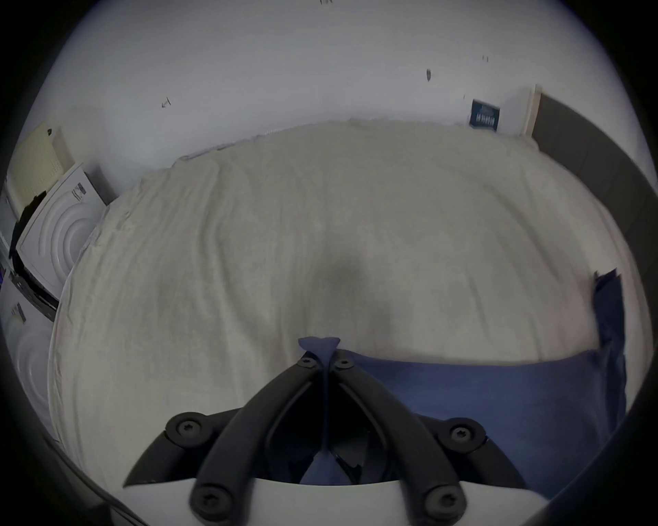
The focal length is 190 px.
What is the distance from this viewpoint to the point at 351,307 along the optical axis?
0.148 meters

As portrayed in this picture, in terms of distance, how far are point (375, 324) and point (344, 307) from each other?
2.7cm

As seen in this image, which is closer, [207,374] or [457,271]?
[207,374]

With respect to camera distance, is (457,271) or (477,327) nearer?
(477,327)

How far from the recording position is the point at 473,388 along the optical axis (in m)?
0.104

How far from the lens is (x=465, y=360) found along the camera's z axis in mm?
115

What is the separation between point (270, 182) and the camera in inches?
10.92

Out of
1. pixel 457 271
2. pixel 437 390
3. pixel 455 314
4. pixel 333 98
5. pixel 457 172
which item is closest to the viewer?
pixel 437 390

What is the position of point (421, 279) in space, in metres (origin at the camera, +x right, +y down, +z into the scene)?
(0.080, 0.013, 0.157)

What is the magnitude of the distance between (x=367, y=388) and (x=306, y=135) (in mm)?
519

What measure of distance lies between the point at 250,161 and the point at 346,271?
0.342 meters

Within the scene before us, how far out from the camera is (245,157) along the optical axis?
37.6cm

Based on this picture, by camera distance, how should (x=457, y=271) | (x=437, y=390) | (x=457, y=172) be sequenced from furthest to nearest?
(x=457, y=172), (x=457, y=271), (x=437, y=390)

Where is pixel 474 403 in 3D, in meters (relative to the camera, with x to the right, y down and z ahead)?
(0.114, 0.110, 0.098)

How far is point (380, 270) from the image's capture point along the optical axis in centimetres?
16.6

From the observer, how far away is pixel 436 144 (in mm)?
341

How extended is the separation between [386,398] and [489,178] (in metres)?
0.384

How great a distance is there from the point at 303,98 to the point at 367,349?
0.733m

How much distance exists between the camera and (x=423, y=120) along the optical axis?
562 millimetres

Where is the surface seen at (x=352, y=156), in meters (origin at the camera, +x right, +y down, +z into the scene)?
(0.040, -0.188, 0.307)

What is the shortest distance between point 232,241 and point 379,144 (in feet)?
1.094

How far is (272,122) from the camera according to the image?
1.834 feet
